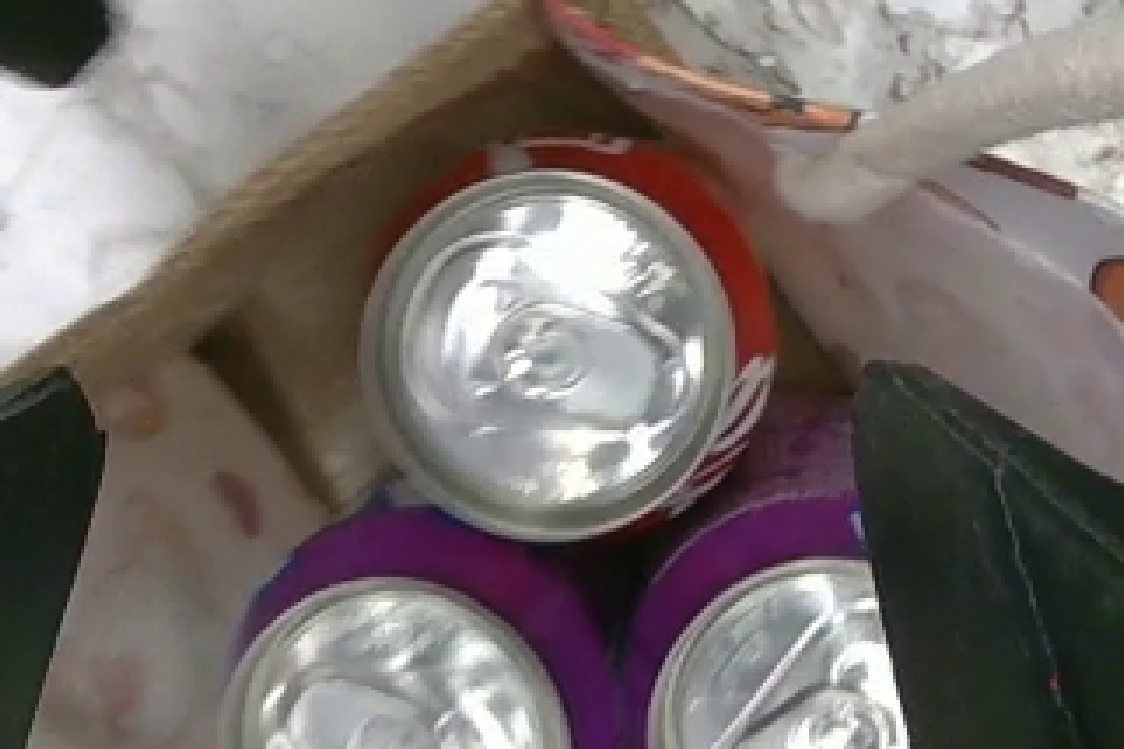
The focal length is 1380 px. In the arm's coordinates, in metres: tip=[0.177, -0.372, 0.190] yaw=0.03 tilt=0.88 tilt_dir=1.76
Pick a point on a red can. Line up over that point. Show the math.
Red can: pixel (562, 348)
Going straight down, the gripper lands at: (548, 353)
Error right in the image ≈ 0.002 m
Error up in the image ≈ 0.001 m
Image right, in the arm's axes = (cos(yaw), sin(yaw)) = (cos(0.03), sin(0.03)) = (1.000, 0.030)
Image up, in the arm's axes = (-sin(yaw), cos(yaw)) = (-0.030, 1.000)
Move = error right × image right + error up × image up = 0.002 × (1.000, 0.030) + 0.001 × (-0.030, 1.000) = (0.002, 0.001) m
New position = tip + move = (0.177, -0.372) + (0.002, 0.001) = (0.179, -0.371) m
Length of the move = √(0.002² + 0.001²) = 0.002 m
Lined up already (within 0.02 m)? 0.002 < 0.02, so yes
